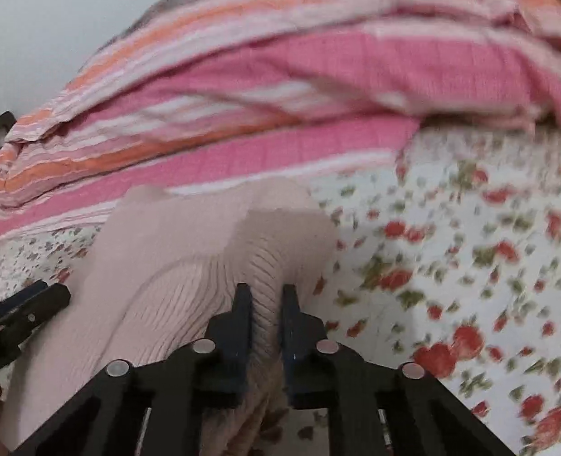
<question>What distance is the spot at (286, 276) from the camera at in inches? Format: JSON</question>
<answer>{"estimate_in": 5.3}</answer>
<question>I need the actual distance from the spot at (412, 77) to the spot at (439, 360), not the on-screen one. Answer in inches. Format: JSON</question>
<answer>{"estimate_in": 9.8}</answer>
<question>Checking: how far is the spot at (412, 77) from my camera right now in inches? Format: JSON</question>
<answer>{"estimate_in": 9.0}</answer>
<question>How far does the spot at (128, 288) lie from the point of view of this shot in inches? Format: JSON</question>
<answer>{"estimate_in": 6.7}</answer>
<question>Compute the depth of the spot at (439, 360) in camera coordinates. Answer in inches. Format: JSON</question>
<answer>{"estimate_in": 4.5}</answer>
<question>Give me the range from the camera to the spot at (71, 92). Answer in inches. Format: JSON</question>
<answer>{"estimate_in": 12.8}</answer>
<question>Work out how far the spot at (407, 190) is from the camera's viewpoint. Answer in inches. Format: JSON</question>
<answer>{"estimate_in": 8.8}</answer>
